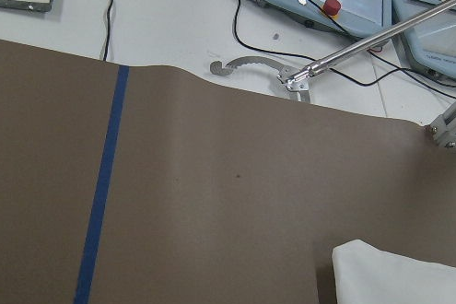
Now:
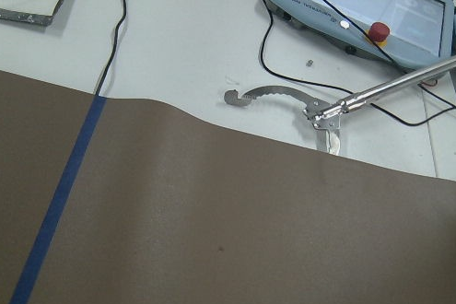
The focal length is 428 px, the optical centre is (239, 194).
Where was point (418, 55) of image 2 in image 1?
[365, 26]
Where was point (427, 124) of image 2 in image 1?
[378, 84]
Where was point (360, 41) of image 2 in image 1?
[317, 16]
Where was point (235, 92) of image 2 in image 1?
[219, 63]
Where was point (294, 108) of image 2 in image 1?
[268, 74]
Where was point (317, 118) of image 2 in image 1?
[289, 81]
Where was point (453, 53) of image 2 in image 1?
[394, 23]
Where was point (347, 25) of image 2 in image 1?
[304, 2]
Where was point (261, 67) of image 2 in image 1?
[236, 41]
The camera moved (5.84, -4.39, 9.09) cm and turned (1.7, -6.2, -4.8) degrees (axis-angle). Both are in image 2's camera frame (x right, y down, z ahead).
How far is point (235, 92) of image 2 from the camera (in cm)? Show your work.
In image 1: (219, 63)
Lens distortion: small
Corrected for the turn = (219, 63) rotated by (-1.7, 6.2, 4.8) degrees = (276, 77)
Disparity in x = 276 − 235 = 41 px
Pixels from centre = 276 − 239 = 37 px
Depth = (focal length × move right − pixels from centre × move ahead) ÷ disparity = (428 × 5.84 − 37 × 9.09) ÷ 41 = (2499.52 − 336.33) ÷ 41 = 2163.19 ÷ 41 = 52.8 cm
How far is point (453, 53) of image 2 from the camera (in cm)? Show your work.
In image 1: (394, 23)
Lens distortion: small
Corrected for the turn = (394, 23) rotated by (-1.7, 6.2, 4.8) degrees = (461, 46)
Disparity in x = 461 − 453 = 8 px, too small to triangulate
Estimated depth ≈ 70.0 cm
